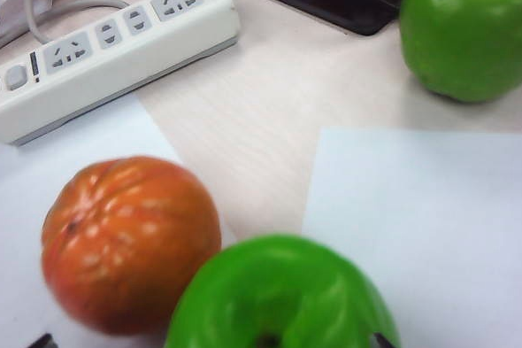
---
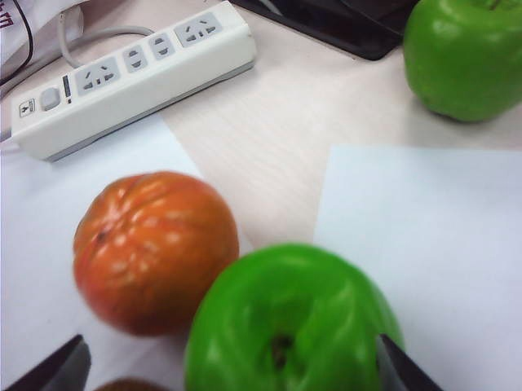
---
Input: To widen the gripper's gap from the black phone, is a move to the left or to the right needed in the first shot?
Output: Left
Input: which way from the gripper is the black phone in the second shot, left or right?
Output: Right
